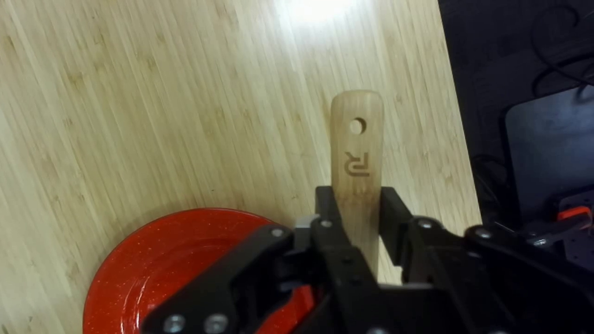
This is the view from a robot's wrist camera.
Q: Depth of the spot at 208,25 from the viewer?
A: about 32.3 centimeters
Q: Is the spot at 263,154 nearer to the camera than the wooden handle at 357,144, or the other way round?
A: the wooden handle at 357,144
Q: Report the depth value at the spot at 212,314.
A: about 8.4 centimeters
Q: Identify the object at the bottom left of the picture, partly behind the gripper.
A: It is a shiny red plate or shallow dish.
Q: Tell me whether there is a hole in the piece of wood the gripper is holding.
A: Yes, near its end.
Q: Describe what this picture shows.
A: A black robotic gripper holds a wooden utensil by its handle above a light wood-grain table with a shiny red plate on it, while dark equipment and cables sit off to the right.
